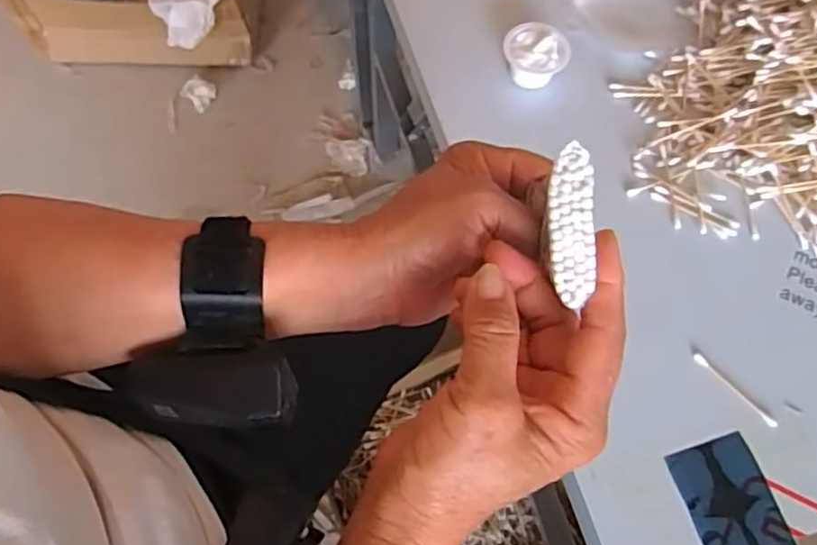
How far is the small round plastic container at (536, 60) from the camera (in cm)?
58.3
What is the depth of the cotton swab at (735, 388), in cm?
49.1
